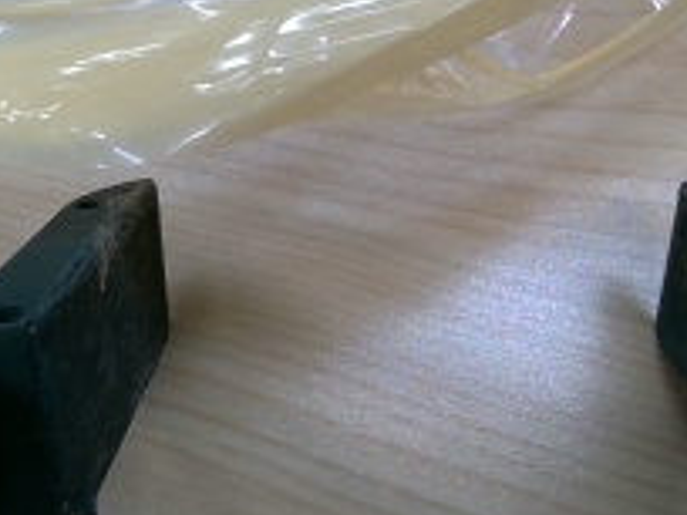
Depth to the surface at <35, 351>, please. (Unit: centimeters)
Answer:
about 6.2 centimeters
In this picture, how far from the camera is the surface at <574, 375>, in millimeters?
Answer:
about 102 millimeters
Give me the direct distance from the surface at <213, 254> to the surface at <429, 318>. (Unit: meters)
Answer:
about 0.033 meters
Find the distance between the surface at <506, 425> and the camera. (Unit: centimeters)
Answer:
about 10.0 centimeters
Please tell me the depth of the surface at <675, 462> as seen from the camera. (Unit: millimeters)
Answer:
about 98 millimeters
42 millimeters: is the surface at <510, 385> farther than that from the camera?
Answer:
yes
